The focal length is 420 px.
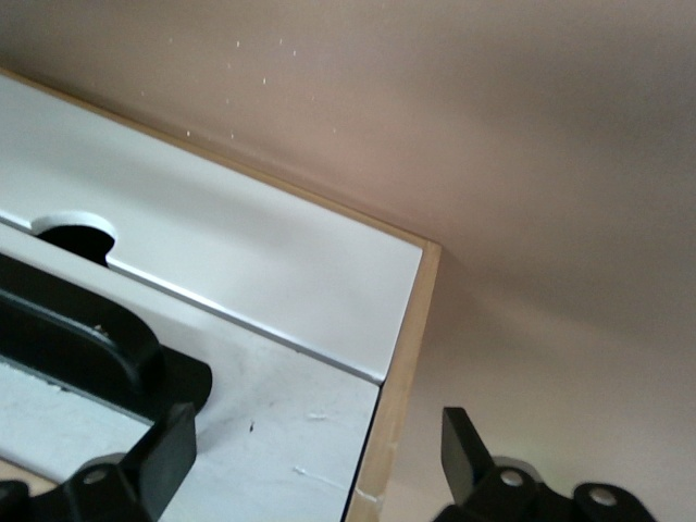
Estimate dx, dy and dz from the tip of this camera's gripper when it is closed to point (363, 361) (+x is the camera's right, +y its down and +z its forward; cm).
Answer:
(1.7, -1.6, 2.2)

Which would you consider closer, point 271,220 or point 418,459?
point 271,220

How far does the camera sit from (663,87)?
7.17 inches

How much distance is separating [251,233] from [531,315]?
19.0 centimetres

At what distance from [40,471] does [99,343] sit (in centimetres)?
4.7

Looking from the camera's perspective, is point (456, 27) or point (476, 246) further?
point (476, 246)

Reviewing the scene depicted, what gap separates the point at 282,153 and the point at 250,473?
17.9 centimetres

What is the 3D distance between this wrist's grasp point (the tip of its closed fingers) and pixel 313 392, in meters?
0.011

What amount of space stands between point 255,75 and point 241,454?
0.626ft

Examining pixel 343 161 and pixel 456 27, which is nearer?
pixel 456 27

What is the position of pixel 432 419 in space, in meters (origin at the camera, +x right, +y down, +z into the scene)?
(0.075, 0.145, 0.388)

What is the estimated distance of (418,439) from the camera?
416 millimetres

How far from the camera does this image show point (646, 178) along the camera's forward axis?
207 millimetres

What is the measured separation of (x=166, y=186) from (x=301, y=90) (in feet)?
0.296

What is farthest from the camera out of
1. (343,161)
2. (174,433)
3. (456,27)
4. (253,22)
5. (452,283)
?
(452,283)

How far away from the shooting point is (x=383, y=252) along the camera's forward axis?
0.778 feet

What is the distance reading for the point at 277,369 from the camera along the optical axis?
174 millimetres

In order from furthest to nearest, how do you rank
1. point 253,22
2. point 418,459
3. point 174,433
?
point 418,459, point 253,22, point 174,433

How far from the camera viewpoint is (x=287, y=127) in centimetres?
24.5

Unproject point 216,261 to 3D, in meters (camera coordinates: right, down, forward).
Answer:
(-0.064, -0.001, 0.202)

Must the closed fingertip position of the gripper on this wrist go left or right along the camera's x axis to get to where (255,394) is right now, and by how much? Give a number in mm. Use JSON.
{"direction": "left", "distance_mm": 27}

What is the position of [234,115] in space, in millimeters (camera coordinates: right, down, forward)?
(-69, -88, 250)

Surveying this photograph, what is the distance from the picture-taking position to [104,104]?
0.271 meters

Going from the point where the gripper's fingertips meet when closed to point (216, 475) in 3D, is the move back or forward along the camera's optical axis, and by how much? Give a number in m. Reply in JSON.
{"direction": "back", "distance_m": 0.020}

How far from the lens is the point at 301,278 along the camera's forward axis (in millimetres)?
209

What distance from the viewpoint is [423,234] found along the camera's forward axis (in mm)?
264

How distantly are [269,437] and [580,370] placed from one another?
0.241m
